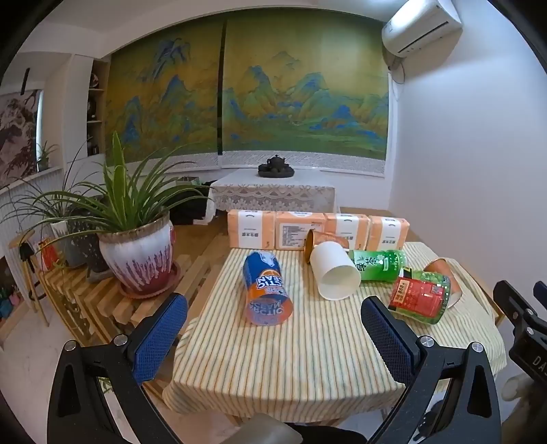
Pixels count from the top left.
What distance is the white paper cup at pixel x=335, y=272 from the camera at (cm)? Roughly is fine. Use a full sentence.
The camera sees the white paper cup at pixel x=335, y=272 at a depth of 32 cm.
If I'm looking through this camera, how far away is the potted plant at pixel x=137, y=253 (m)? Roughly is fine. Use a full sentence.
From where the picture was taken, the potted plant at pixel x=137, y=253 is about 0.29 m away.
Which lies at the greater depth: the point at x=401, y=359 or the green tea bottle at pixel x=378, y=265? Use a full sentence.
Between the point at x=401, y=359 and the green tea bottle at pixel x=378, y=265, the object deeper in the scene is the green tea bottle at pixel x=378, y=265.
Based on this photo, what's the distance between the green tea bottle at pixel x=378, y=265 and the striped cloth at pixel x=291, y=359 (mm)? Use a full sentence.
The vector from the green tea bottle at pixel x=378, y=265 to the striped cloth at pixel x=291, y=359 has a length of 236 mm.
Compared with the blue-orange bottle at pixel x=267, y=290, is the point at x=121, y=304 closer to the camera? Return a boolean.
False
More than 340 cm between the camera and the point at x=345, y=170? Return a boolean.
False
